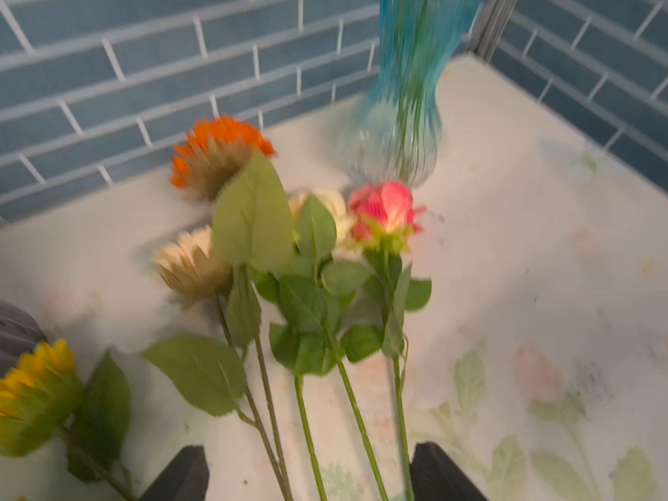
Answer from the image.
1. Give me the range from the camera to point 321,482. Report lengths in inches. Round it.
10
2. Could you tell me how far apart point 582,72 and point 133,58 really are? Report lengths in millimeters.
585
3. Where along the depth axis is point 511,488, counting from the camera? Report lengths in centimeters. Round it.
27
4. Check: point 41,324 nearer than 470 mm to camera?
Yes.
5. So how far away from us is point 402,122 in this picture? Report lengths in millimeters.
319
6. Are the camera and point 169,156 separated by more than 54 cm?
No.
